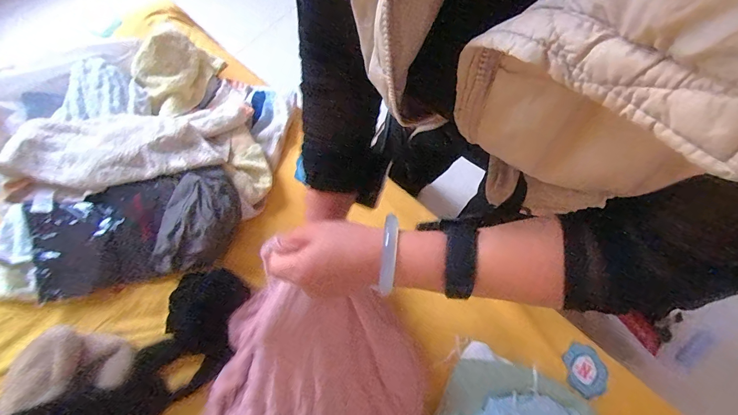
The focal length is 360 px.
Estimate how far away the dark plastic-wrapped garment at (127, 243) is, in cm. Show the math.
Endpoints: (33, 256), (241, 208)
Real span ~ 35.5 cm
Span in the image = sqrt((241 - 33)**2 + (256 - 208)**2) = 213 px
Distance from the camera = focal length * real span / span in the image = 360 * 35.5 / 213 = 60.0 cm
